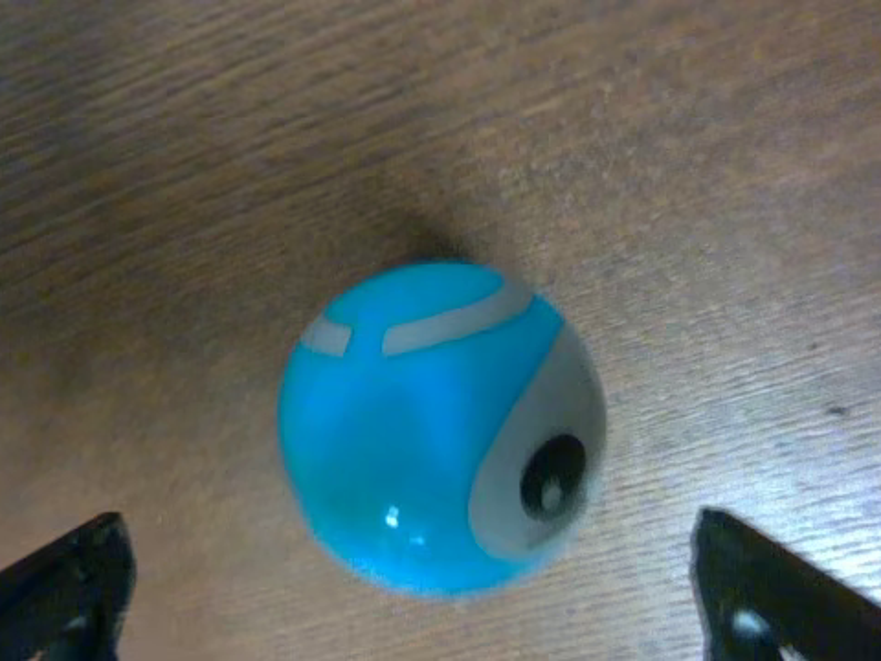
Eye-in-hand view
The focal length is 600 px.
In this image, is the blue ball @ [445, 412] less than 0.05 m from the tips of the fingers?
yes
